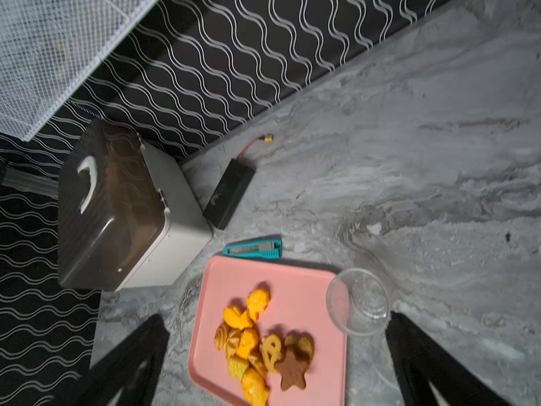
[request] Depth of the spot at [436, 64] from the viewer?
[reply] 36.3cm
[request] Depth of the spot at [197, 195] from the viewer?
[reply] 60.0cm
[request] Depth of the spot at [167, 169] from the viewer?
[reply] 56.8cm
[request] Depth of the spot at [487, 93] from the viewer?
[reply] 31.4cm
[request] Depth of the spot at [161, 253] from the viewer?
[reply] 45.5cm
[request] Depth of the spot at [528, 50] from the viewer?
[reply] 30.0cm
